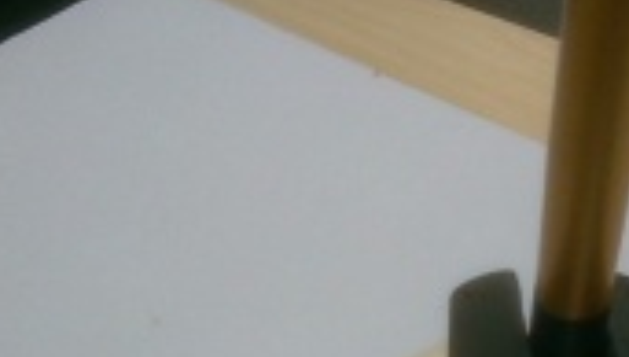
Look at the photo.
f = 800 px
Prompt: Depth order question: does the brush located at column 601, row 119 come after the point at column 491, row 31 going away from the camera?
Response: No

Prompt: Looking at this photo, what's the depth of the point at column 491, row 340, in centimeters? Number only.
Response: 8.4

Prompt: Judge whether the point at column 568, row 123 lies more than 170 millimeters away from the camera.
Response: No

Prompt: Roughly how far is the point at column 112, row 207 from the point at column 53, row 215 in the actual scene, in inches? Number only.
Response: 1.0

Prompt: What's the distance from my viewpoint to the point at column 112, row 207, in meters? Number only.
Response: 0.366

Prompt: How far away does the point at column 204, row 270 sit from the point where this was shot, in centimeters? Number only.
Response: 32.7

